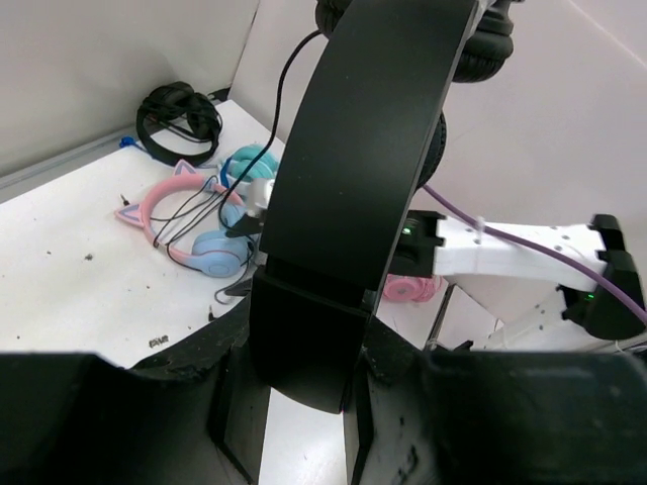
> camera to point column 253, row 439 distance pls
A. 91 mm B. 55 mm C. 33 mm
A.
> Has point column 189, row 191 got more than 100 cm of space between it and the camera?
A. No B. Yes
A.
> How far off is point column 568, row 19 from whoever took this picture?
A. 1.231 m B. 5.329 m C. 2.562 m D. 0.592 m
D.
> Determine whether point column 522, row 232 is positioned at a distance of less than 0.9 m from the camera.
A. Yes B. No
A.
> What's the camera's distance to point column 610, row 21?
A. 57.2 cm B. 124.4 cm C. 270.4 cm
A.
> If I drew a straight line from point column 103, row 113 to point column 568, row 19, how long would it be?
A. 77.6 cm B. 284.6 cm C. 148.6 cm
A.
